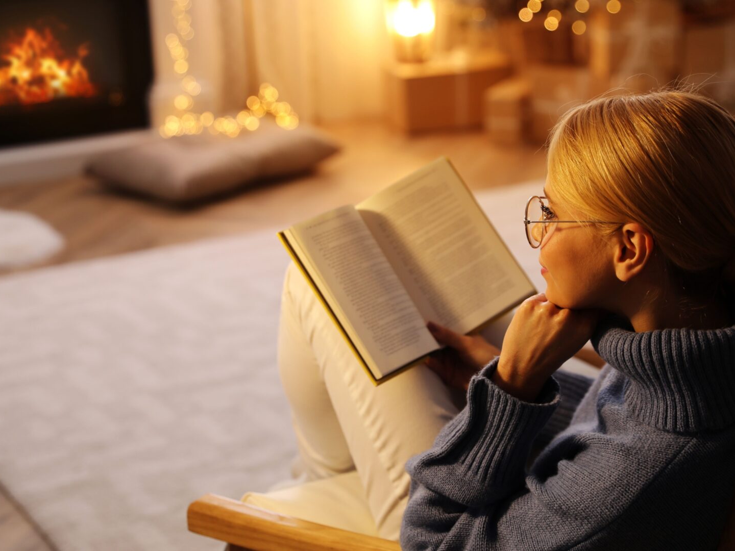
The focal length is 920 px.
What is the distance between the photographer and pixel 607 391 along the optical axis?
1015 mm

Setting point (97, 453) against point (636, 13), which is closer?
point (97, 453)

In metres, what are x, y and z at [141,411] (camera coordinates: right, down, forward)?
(-0.53, 0.32, 2.18)

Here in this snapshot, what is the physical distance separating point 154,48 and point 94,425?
97.0 inches

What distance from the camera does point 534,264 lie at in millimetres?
2891

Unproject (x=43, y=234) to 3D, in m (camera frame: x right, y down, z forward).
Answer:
(-1.14, -0.14, 3.28)

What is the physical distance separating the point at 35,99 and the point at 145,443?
2433mm

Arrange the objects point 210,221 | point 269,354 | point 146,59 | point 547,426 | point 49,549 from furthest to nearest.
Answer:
point 146,59
point 210,221
point 269,354
point 49,549
point 547,426

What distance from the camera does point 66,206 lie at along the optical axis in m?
3.62

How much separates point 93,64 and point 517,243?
84.4 inches

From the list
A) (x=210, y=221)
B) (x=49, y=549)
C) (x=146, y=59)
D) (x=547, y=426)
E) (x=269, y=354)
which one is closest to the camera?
(x=547, y=426)

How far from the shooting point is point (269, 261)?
119 inches

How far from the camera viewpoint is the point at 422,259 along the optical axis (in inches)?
53.3

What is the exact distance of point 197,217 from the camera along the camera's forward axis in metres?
3.49

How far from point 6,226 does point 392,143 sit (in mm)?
1811

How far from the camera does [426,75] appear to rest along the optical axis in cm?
436

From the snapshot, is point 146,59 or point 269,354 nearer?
point 269,354

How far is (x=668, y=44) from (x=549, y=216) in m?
3.15

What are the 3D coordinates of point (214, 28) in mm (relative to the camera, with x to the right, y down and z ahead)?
(-729, -1175, 4408)

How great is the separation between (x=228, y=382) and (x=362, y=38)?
2.93 m

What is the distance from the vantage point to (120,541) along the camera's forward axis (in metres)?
1.73

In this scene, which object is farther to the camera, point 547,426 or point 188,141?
point 188,141

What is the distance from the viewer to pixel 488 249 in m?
1.38
